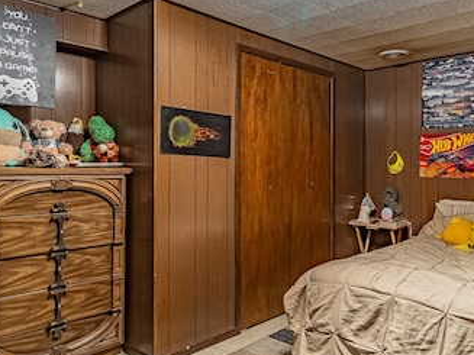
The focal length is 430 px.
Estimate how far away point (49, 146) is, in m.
2.531
